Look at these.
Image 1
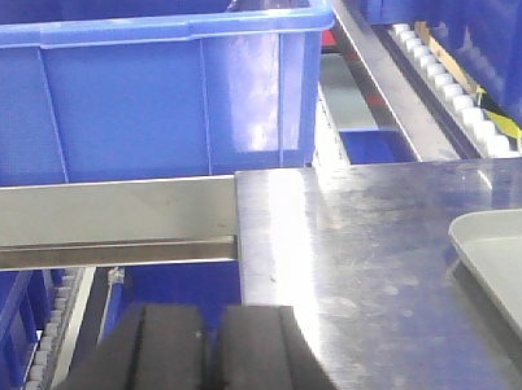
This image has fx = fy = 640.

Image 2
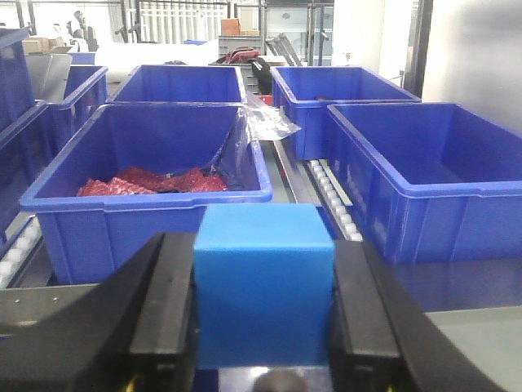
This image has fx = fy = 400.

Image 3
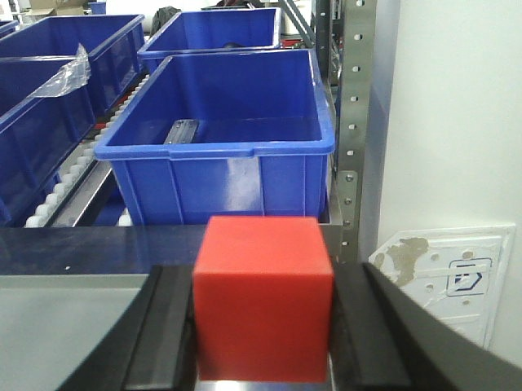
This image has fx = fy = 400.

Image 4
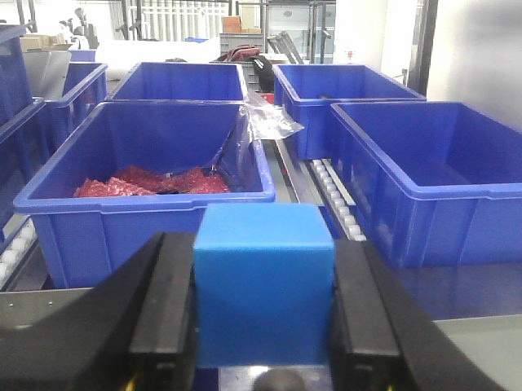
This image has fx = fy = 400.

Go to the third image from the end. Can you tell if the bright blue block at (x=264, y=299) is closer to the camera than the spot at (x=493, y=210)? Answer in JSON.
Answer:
{"answer": true}
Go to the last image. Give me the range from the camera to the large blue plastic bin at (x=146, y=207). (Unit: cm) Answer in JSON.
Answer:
{"answer_cm": 54.3}
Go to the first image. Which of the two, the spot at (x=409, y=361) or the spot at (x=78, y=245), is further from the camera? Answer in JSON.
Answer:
{"answer": "spot at (x=78, y=245)"}
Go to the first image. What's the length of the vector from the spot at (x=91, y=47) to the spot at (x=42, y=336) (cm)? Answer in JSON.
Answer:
{"answer_cm": 84.4}
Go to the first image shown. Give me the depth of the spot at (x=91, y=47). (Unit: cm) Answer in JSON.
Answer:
{"answer_cm": 51.7}
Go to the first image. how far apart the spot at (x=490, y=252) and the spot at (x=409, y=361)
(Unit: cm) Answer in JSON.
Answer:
{"answer_cm": 11.5}
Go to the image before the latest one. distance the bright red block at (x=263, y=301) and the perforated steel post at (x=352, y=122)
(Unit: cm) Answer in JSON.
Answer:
{"answer_cm": 62.0}
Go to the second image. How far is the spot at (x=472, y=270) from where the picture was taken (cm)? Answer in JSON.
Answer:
{"answer_cm": 63.5}
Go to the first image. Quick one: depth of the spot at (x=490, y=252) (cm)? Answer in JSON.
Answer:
{"answer_cm": 41.7}
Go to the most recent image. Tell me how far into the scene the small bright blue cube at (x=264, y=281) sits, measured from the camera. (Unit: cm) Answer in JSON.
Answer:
{"answer_cm": 9.6}
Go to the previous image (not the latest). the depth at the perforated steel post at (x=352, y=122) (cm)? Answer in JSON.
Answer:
{"answer_cm": 67.9}
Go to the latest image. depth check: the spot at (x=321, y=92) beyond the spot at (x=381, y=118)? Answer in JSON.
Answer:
{"answer": true}
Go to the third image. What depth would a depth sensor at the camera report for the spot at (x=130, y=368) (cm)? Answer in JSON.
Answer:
{"answer_cm": 7.3}
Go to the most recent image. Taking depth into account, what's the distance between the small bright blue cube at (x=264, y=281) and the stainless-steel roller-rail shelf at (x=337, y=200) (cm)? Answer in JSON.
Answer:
{"answer_cm": 80.9}
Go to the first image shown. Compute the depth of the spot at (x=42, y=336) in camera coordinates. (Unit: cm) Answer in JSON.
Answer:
{"answer_cm": 120.6}
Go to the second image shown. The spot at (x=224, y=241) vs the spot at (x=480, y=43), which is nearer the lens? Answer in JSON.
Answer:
{"answer": "spot at (x=224, y=241)"}
